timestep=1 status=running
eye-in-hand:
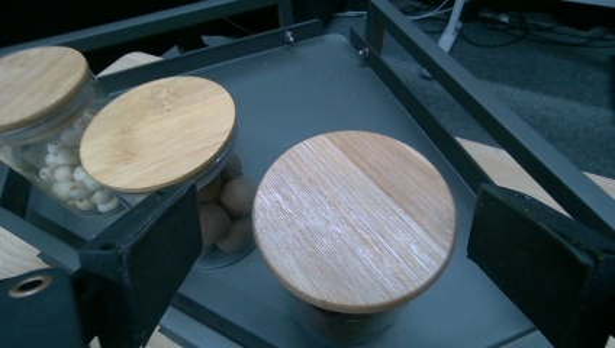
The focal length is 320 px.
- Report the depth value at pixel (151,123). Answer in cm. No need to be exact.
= 13
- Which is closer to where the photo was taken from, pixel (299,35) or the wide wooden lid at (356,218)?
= wide wooden lid at (356,218)
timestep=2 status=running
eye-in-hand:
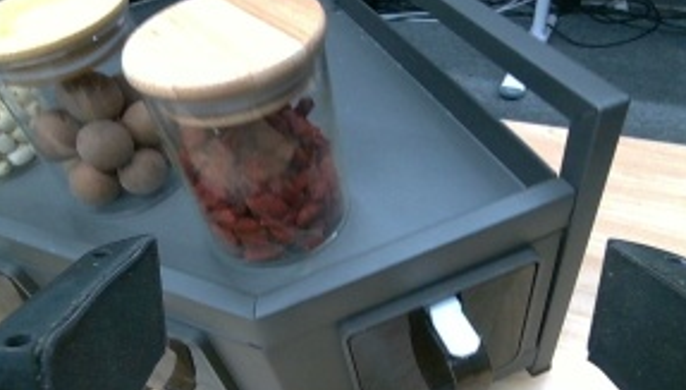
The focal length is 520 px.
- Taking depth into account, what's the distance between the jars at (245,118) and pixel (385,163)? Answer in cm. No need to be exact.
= 10
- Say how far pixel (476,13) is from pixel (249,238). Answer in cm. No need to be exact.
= 13
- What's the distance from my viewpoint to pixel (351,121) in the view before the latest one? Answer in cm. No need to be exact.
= 24
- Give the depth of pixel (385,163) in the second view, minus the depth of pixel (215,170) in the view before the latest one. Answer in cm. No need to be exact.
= 11
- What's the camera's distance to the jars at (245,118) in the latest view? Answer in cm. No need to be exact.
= 15
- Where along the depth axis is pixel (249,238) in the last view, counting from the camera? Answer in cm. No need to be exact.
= 19
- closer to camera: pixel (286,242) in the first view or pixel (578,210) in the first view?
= pixel (286,242) in the first view
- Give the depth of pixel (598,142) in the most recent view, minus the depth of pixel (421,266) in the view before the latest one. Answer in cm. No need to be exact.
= 8
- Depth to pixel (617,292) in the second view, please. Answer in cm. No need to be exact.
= 9
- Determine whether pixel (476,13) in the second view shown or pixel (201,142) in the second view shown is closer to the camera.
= pixel (201,142) in the second view shown
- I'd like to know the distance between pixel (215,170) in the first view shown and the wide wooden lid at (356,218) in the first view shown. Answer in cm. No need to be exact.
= 6
